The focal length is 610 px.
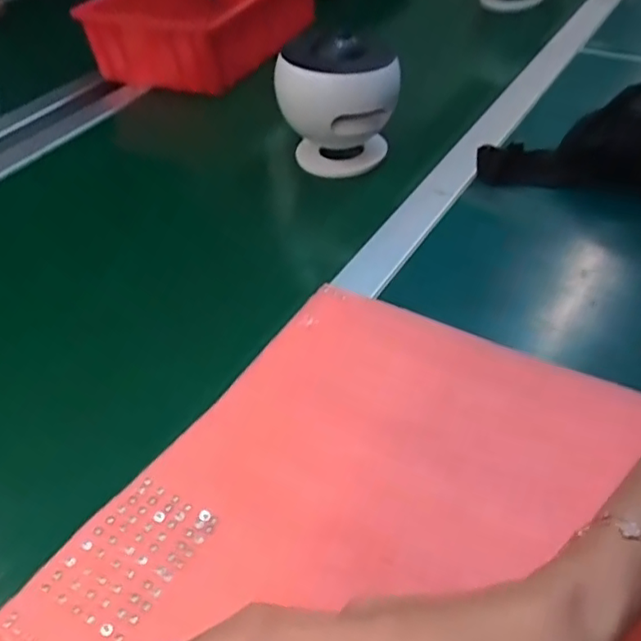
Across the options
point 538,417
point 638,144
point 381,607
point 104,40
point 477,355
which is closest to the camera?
point 381,607

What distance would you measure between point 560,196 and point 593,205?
0.031 metres

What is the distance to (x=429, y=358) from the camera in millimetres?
409

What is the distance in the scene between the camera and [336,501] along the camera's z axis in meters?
0.340

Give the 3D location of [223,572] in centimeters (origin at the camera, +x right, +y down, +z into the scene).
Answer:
(-5.0, 13.2, 31.6)

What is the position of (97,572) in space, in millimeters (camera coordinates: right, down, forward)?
(-118, 134, 322)

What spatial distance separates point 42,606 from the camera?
0.310 m

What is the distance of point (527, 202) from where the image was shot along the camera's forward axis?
1.802ft

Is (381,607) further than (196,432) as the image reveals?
No

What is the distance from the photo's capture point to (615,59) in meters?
0.761

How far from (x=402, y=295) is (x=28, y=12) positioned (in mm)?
1099

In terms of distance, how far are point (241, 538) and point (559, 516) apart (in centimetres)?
17.2

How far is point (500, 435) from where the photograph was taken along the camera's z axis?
1.184 ft

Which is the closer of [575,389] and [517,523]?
[517,523]

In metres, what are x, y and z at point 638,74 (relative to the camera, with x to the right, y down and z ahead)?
(0.408, -0.314, 0.793)

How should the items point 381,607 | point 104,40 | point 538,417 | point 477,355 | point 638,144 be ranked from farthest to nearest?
point 104,40
point 638,144
point 477,355
point 538,417
point 381,607

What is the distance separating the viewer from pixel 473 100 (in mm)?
1167

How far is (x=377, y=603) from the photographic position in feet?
0.627

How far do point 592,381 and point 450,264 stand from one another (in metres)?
0.211

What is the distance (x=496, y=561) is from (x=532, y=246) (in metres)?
0.302

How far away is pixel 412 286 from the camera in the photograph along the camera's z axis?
582 mm

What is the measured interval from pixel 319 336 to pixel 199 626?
20.5 cm

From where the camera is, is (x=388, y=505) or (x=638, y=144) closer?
(x=388, y=505)
